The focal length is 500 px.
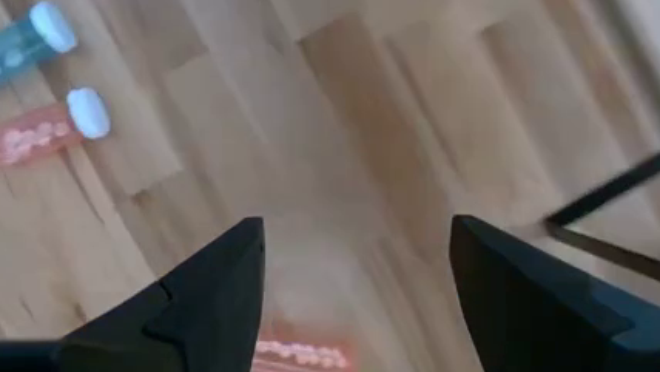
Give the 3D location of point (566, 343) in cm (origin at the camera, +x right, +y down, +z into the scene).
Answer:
(3.1, 2.1, 6.8)

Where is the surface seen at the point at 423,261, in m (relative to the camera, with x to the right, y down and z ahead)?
(0.053, 0.043, 0.291)

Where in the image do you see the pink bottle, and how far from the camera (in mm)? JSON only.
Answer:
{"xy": [301, 357], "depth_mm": 292}

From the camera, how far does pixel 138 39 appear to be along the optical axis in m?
0.27

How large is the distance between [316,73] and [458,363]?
186mm

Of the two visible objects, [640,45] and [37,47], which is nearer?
[37,47]

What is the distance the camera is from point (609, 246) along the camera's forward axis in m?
0.30

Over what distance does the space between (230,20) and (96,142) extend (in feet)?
0.33

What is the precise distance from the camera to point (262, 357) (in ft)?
0.95

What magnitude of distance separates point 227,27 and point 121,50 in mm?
60

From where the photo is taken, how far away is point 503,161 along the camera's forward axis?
28.8 cm

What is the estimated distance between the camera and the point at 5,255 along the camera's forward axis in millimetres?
277

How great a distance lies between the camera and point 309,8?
0.27 meters

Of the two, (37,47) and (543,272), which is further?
(37,47)

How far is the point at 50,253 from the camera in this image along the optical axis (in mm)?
278

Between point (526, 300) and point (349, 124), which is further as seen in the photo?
point (349, 124)

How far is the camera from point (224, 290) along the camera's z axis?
74 mm
